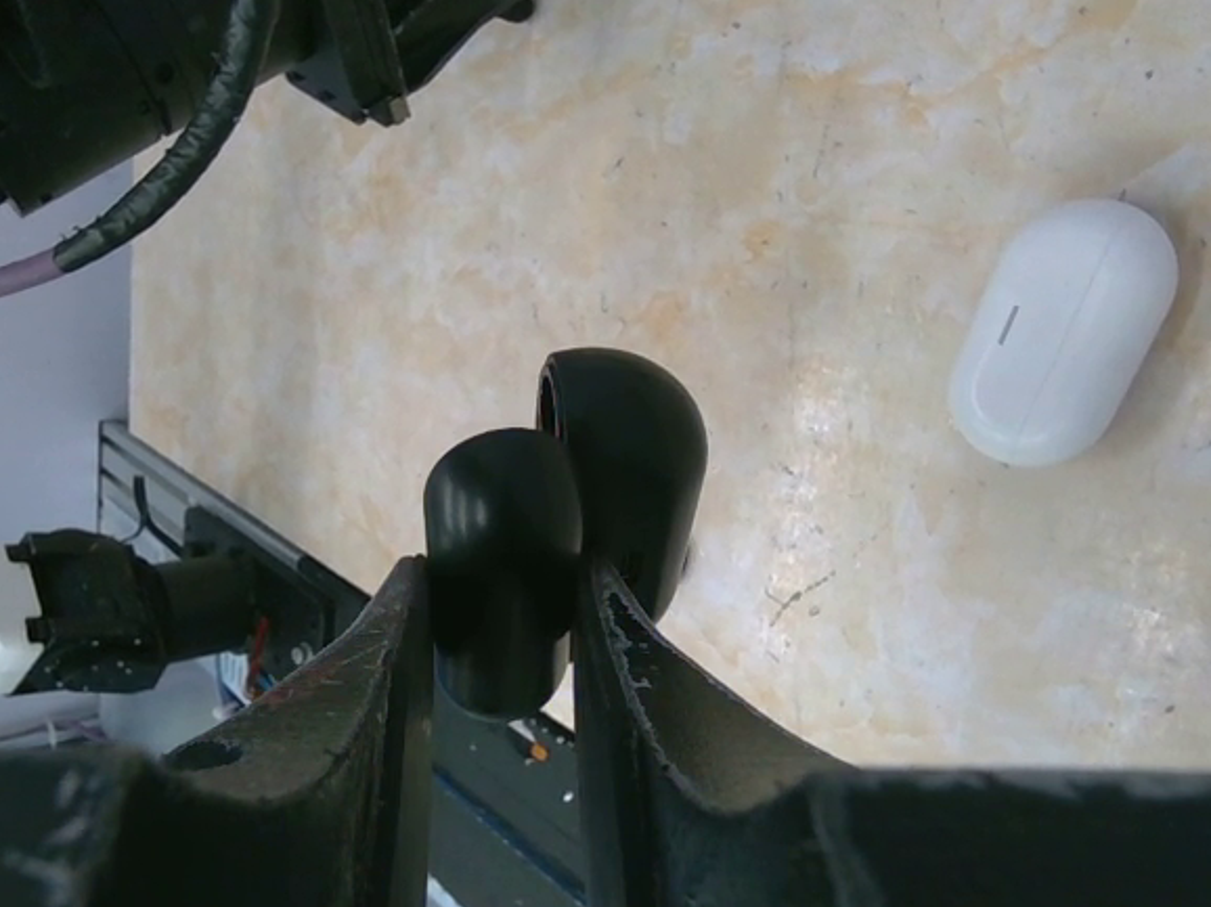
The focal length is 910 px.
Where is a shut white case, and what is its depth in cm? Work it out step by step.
Position in the image: (1065, 327)
Endpoints: (997, 459), (1125, 202)
Span in pixels = √((1125 − 997)² + (459 − 202)²) = 287 px
Actual span ≈ 6.7 cm
Depth = focal length × actual span / span in pixels = 910 × 6.7 / 287 = 21.2 cm
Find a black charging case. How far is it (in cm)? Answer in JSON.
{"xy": [503, 543], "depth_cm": 12.3}
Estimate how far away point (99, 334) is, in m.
0.775
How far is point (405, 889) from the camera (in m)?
0.096
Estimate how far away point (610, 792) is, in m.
0.099
